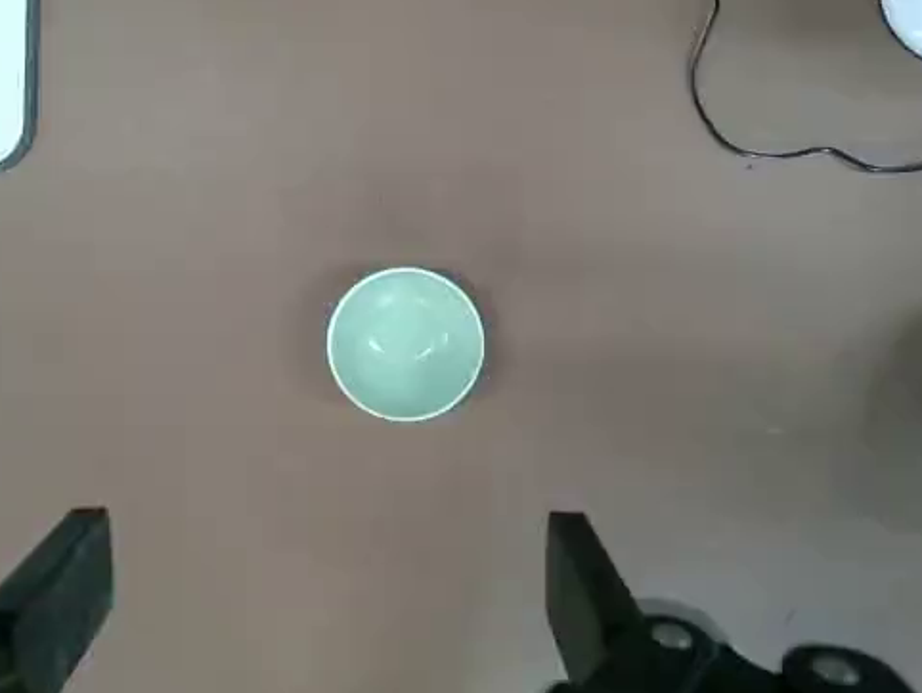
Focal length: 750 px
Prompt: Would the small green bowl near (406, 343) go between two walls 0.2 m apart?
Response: Yes.

